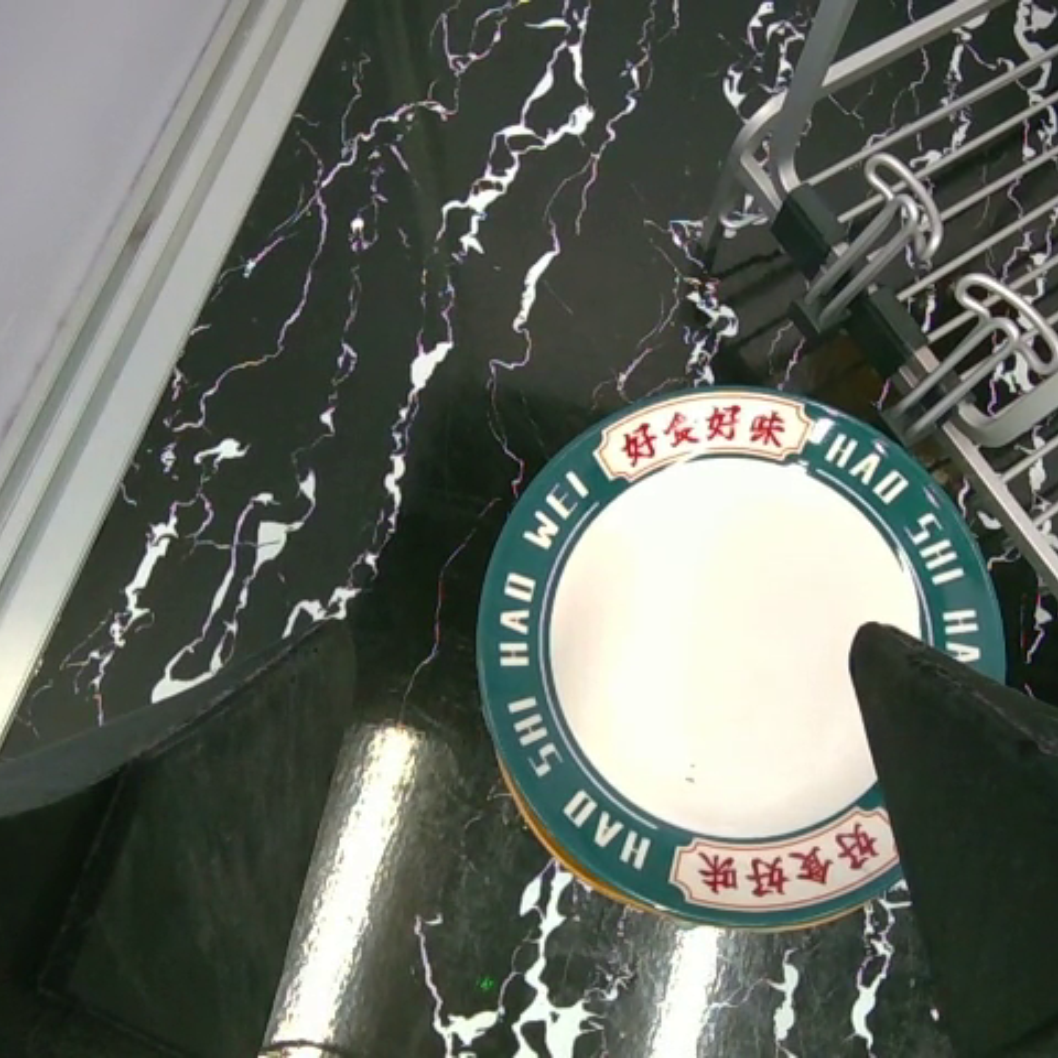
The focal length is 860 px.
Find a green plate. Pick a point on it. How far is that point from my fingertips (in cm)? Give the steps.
Where the fingertips would meet: pixel (609, 648), depth ≈ 14.9 cm
Green plate: pixel (688, 574), depth ≈ 33.7 cm
Ahead = object depth - fingertip depth = 33.7 - 14.9 = 18.8 cm
Right of the fingertips ≈ 2.9 cm
Down from the fingertips ≈ -0.5 cm
Total distance = √(ahead² + right² + down²) = √(18.8² + 2.9² + (-0.5)²) = 19.0 cm
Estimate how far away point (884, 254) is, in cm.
32.1
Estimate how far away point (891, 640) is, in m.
0.134
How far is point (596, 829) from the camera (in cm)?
30.2
